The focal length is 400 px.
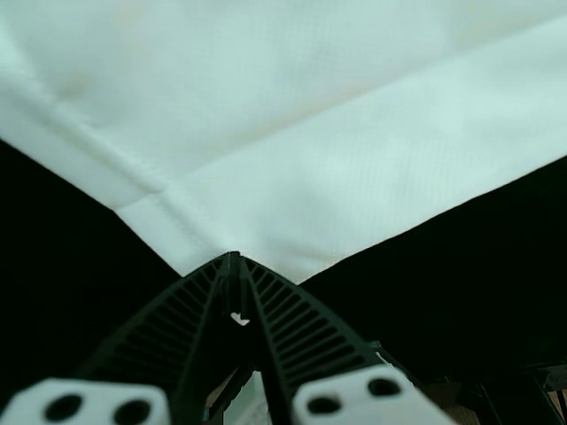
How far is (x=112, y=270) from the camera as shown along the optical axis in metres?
0.16

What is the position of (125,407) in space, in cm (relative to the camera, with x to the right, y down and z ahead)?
(-3.0, 4.0, 8.1)

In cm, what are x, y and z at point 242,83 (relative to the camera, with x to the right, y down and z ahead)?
(-1.0, -3.8, 12.6)

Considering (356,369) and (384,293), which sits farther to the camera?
(384,293)

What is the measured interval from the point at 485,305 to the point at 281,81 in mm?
139

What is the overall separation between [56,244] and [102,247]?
17mm

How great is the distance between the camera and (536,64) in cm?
13.0

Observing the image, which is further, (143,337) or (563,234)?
(563,234)

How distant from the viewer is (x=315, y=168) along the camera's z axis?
0.16 meters

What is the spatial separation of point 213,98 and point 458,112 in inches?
3.24

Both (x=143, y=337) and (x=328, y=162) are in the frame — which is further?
(x=328, y=162)

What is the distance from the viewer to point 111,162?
0.15 metres

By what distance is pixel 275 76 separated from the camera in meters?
0.13

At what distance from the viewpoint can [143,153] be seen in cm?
15.0

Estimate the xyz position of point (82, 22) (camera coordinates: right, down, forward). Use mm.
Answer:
(-54, -52, 114)

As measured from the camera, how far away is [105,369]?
0.303ft

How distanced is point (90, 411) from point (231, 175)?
3.79 inches

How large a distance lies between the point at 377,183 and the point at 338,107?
34 millimetres

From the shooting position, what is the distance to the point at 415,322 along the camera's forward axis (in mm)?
189

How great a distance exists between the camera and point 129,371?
0.09 meters

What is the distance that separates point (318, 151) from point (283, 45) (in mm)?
45
